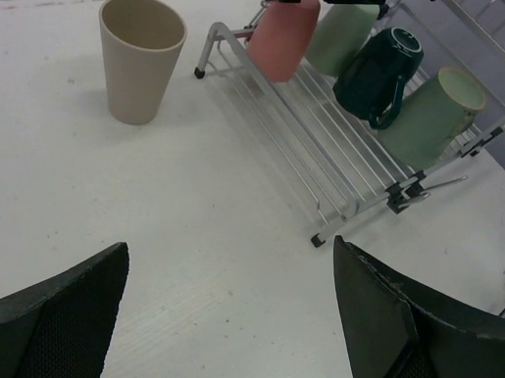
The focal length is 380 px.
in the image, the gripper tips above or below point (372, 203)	below
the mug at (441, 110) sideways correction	right: 9.9 inches
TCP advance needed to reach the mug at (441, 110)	12.6 inches
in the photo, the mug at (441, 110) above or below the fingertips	above
